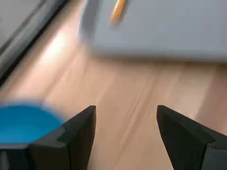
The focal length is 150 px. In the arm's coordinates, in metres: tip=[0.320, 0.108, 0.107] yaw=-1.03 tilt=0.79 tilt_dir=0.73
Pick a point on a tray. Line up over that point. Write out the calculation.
Tray: at (175, 30)
Going straight down, the gripper lands at: (137, 133)
Error right in the picture ≈ 0.076 m
Error up in the picture ≈ 0.169 m
Picture right, in the arm's axes = (cos(yaw), sin(yaw)) = (cos(-1.03), sin(-1.03)) = (0.515, -0.857)
Picture up, in the arm's axes = (-sin(yaw), cos(yaw)) = (0.857, 0.515)
Move = error right × picture right + error up × picture up = 0.076 × (0.515, -0.857) + 0.169 × (0.857, 0.515) = (0.184, 0.022) m
New position = tip + move = (0.320, 0.108) + (0.184, 0.022) = (0.504, 0.130) m
Length of the move = √(0.184² + 0.022²) = 0.185 m
Lined up to begin with (within 0.02 m)? 0.185 ≥ 0.02, so no
